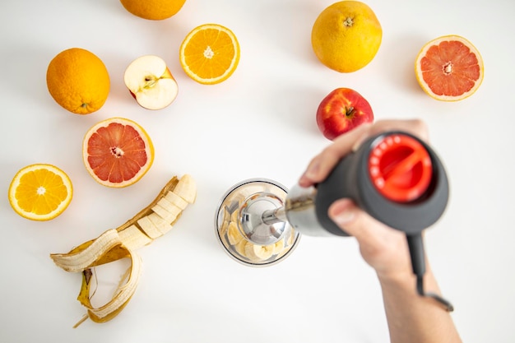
distance from camera to the whole orange seen at [78, 81], in mm? Don't use digits. -> Seven hundred twenty millimetres.
Does the red apple seen at [342, 113] lie beyond 2000 millimetres of the camera? -> No.
depth of the blender chopper bowl seen at [255, 223]
Give it in mm. Don't use digits. -> Seven hundred fifty-one millimetres.
Is the peeled banana with slices seen at [126, 247] out past 2000 millimetres from the camera? -> No.
Pixel [199, 205] is how far from the camera, in mm? Don't use digits. -> Seven hundred seventy-nine millimetres.
